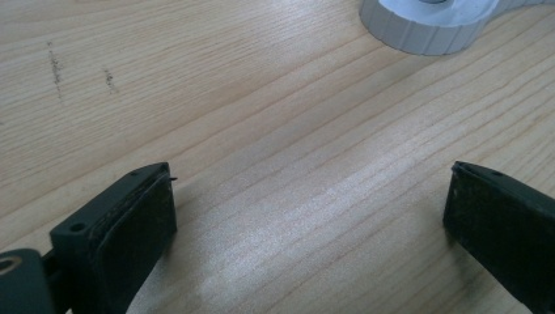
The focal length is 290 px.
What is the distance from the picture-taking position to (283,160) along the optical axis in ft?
0.347

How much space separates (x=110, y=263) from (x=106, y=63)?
107 millimetres

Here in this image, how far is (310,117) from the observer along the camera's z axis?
11.5 centimetres

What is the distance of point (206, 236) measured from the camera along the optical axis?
0.308 feet

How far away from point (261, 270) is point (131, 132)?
0.240ft

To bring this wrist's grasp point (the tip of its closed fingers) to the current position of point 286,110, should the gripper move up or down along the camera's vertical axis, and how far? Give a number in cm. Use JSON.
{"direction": "up", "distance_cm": 2.6}

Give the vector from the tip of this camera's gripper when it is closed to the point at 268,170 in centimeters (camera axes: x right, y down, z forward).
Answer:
(-1.3, -0.3, -0.9)

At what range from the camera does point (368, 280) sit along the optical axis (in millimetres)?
87

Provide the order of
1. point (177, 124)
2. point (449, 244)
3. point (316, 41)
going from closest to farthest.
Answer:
point (449, 244) → point (177, 124) → point (316, 41)

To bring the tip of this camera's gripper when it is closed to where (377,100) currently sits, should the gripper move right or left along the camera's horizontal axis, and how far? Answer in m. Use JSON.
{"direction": "right", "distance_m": 0.032}

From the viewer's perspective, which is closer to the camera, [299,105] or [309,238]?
[309,238]

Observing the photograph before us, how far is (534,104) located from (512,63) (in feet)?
0.075

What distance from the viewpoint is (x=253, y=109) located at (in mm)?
117

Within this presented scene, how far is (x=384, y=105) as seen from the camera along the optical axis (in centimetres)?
11.7

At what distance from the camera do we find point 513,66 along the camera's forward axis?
0.126 meters

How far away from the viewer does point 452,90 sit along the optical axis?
120 millimetres

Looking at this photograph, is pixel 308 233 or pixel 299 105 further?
pixel 299 105

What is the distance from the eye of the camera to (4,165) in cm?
10.6

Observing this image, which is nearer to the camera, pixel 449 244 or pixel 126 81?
pixel 449 244

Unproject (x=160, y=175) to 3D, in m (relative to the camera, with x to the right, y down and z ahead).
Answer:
(-0.032, 0.005, 0.077)

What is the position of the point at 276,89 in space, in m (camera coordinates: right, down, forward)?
(0.000, -0.029, 0.121)

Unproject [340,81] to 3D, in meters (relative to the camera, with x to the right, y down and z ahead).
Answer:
(0.027, -0.033, 0.123)

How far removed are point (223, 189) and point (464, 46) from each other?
12.4cm

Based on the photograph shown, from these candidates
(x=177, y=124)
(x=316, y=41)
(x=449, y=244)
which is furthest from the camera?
(x=316, y=41)

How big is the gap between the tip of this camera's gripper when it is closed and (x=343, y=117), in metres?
0.029

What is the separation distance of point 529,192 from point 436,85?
0.070 m

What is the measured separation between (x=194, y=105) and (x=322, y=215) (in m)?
0.068
